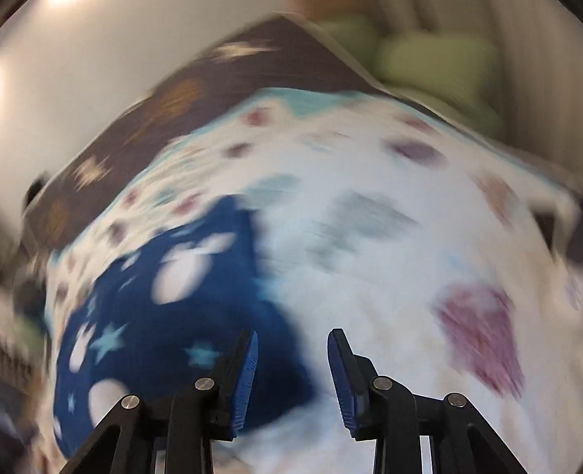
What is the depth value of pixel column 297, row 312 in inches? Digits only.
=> 8.3
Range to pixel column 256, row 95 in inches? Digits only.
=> 33.4
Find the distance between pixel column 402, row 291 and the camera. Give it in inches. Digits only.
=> 7.6
